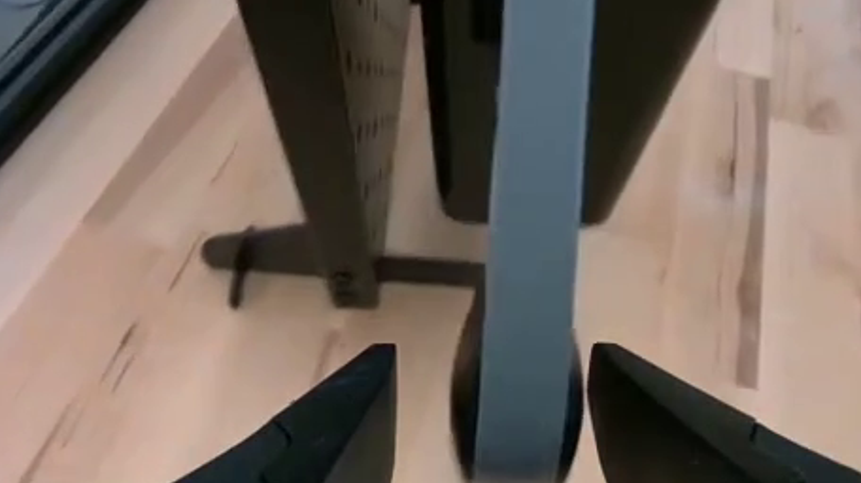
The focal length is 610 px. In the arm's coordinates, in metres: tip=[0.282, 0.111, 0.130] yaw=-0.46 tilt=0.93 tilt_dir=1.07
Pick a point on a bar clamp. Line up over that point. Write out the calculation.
Bar clamp: at (531, 204)
Going straight down, the gripper lands at: (507, 373)
Error right in the picture: about -0.003 m
Error up in the picture: about 0.003 m
Picture right, in the arm's axes = (cos(yaw), sin(yaw)) = (cos(-0.46), sin(-0.46)) = (0.896, -0.444)
Picture up, in the arm's axes = (-sin(yaw), cos(yaw)) = (0.444, 0.896)
Move = error right * picture right + error up * picture up = -0.003 * (0.896, -0.444) + 0.003 * (0.444, 0.896) = (-0.001, 0.004) m
Goal = tip + move = (0.282, 0.111) + (-0.001, 0.004) = (0.281, 0.115) m
Distance to move = sqrt((-0.001)^2 + 0.004^2) = 0.004 m
Lined up before moving (within 0.02 m)? 0.004 < 0.02, so yes
